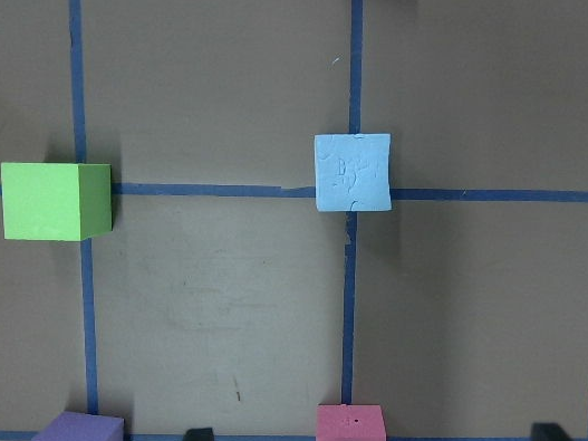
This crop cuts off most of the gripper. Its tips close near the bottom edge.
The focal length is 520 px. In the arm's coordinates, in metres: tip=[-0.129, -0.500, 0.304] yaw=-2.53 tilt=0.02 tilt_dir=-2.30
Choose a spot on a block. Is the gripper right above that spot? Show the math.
Block: pixel (352, 160)
Spot straight below the gripper: (339, 277)
Gap right in the image: about 0.010 m
Gap up in the image: about 0.101 m
Image right, in the arm's axes = (cos(yaw), sin(yaw)) = (cos(-2.53), sin(-2.53)) = (-0.819, -0.574)
Image up, in the arm's axes = (-sin(yaw), cos(yaw)) = (0.574, -0.819)
Move = gap right * image right + gap up * image up = 0.010 * (-0.819, -0.574) + 0.101 * (0.574, -0.819) = (0.050, -0.088) m
Target = tip + move = (-0.129, -0.500) + (0.050, -0.088) = (-0.079, -0.588) m
Distance to move = sqrt(0.050^2 + (-0.088)^2) = 0.101 m
Lined up (within 0.02 m)? 0.101 >= 0.02, so no
